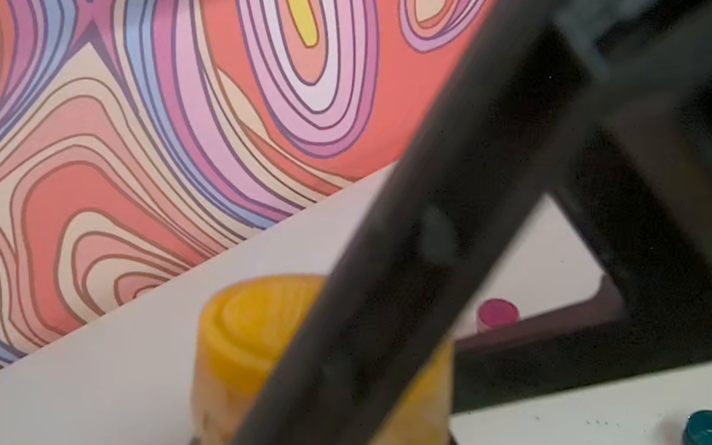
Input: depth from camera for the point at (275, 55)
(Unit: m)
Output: approx. 0.628 m
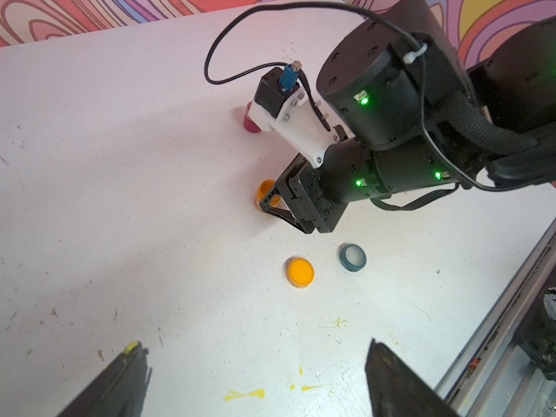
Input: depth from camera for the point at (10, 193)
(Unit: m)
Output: approx. 0.287 m
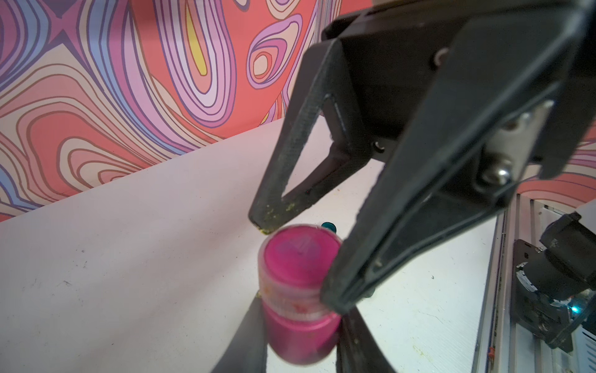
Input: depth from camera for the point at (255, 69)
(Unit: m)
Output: approx. 0.657 m
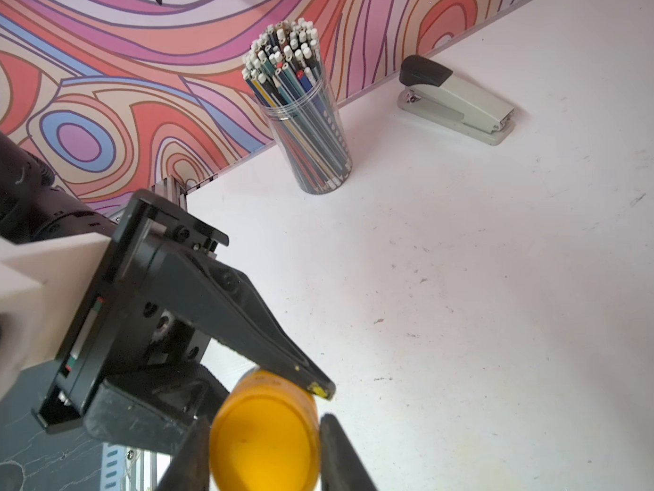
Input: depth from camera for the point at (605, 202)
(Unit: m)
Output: approx. 0.368 m
